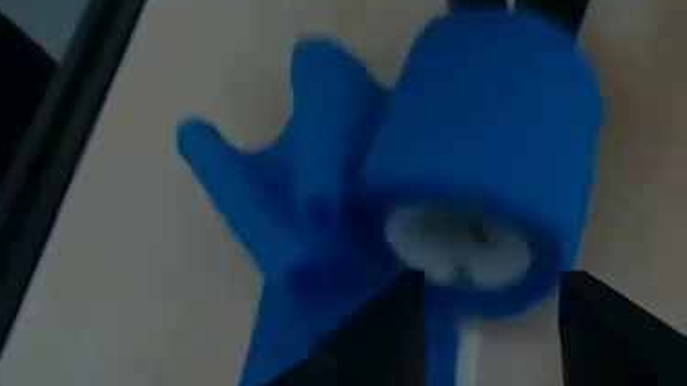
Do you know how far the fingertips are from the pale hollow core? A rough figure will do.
0.01 m from the fingertips.
